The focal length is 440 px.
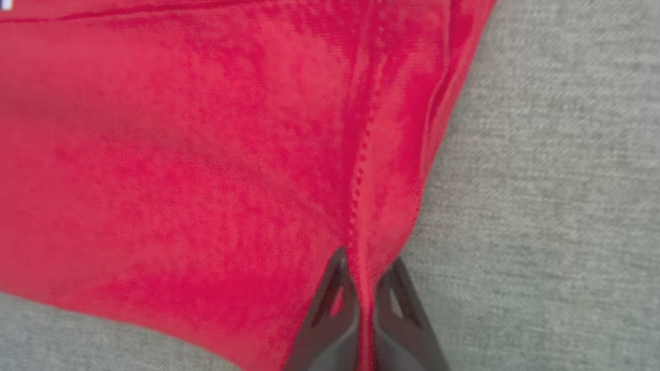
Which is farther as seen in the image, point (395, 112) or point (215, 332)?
point (215, 332)

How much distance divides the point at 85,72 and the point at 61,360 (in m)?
0.089

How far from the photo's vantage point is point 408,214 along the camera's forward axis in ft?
0.306

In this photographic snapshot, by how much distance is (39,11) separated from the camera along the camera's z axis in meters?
0.130

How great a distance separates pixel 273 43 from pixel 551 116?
6.6 centimetres

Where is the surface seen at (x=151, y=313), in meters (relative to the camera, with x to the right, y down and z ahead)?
(-0.049, 0.036, 0.122)

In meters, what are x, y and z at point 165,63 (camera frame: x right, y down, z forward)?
(-0.043, -0.032, 0.119)

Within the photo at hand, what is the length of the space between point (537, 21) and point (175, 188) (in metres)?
0.096

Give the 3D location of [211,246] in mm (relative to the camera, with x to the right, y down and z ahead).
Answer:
(-31, 16, 117)

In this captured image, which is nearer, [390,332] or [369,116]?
[390,332]

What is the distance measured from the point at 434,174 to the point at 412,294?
0.096ft

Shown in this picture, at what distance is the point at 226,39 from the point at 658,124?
9.9 centimetres

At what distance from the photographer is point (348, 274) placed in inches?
3.65

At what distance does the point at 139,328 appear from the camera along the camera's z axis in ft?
0.413

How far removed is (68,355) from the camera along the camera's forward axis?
0.444 feet

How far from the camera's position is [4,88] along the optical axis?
0.442 feet

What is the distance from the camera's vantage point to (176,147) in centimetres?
11.9

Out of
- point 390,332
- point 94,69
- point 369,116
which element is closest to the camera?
point 390,332

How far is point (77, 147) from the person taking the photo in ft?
0.427

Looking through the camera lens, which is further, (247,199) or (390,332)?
(247,199)

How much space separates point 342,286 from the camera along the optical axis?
90 mm

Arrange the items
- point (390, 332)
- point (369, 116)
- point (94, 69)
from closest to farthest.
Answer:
1. point (390, 332)
2. point (369, 116)
3. point (94, 69)

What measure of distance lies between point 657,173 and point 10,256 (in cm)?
17.4
